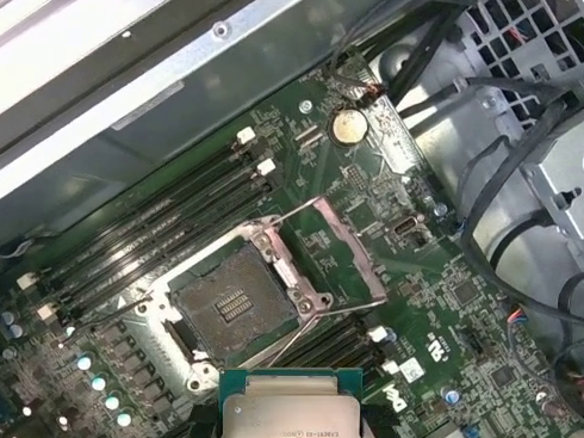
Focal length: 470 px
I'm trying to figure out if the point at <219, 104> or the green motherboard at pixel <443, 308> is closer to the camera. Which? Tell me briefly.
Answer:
Pretty sure it's the point at <219, 104>.
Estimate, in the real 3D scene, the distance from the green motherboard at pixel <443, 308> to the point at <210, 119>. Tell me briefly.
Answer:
About 18.0 cm apart.
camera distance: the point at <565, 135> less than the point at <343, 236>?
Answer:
Yes
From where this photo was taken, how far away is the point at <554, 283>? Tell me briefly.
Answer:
It's roughly 31.5 cm from the lens.
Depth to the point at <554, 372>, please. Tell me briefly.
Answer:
Roughly 29.2 cm from the viewpoint.
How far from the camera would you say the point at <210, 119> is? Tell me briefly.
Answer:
About 25.6 cm from the camera.
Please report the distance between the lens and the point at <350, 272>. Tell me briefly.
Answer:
I'd estimate 28.9 cm.
